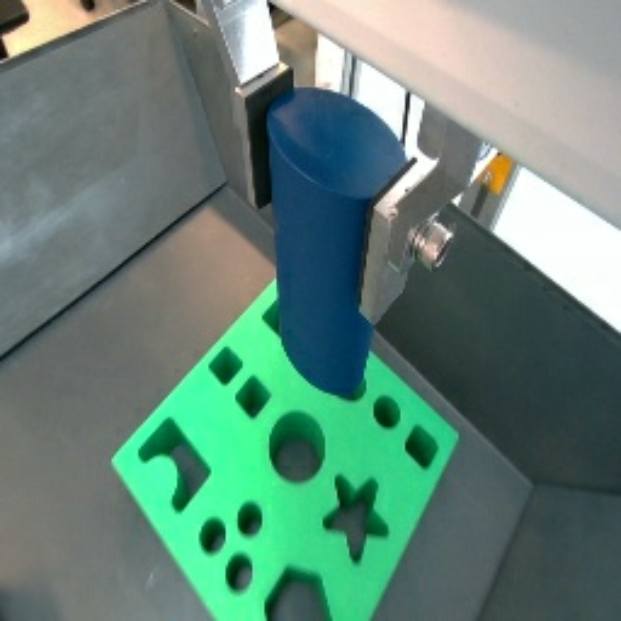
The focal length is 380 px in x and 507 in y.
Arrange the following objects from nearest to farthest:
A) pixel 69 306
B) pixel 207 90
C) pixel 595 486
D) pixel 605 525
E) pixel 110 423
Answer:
pixel 605 525
pixel 595 486
pixel 110 423
pixel 69 306
pixel 207 90

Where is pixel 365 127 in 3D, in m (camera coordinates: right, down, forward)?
(0.022, -0.050, 0.138)

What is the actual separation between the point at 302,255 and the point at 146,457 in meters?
0.284

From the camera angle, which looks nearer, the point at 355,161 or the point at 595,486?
the point at 355,161

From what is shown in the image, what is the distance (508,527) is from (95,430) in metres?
0.431

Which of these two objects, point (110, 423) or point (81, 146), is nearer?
point (110, 423)

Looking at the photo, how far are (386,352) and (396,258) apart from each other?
0.347 metres

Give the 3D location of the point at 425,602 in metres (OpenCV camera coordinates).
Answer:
(0.111, 0.200, 0.341)

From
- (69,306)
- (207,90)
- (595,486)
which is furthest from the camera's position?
(207,90)

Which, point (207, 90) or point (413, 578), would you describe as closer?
point (413, 578)

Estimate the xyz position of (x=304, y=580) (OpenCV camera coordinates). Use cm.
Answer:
(0.1, 18.1, 33.6)

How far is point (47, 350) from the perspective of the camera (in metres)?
0.440

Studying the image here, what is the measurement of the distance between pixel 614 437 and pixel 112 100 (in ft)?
2.043

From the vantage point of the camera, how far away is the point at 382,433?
0.360m

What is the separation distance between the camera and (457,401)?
0.424 meters

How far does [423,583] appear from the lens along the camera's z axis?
348mm

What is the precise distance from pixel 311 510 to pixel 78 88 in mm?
471

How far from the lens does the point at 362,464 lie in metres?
0.345

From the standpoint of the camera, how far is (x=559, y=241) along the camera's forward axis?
404mm

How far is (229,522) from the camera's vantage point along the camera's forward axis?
1.043 feet

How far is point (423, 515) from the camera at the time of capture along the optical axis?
14.78 inches

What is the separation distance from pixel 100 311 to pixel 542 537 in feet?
1.685

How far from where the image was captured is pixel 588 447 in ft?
1.134
